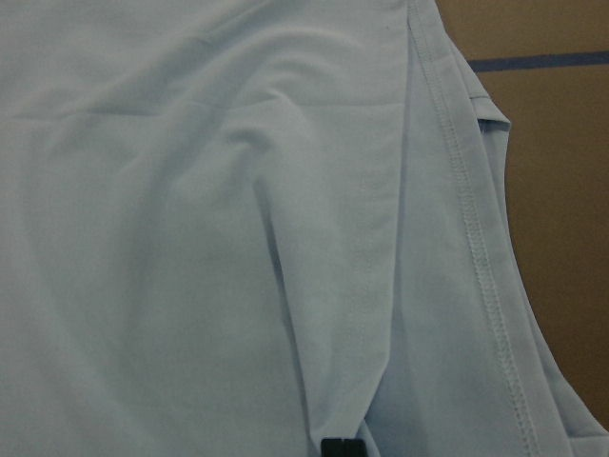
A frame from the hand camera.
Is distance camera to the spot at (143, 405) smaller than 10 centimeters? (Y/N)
N
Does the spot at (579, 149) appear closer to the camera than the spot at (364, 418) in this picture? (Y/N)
N
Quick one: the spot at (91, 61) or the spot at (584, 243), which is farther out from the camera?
spot at (91, 61)
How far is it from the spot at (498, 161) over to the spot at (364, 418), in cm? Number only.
15.3
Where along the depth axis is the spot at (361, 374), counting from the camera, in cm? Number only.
19.5
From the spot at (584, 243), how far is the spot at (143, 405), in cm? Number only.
22.8
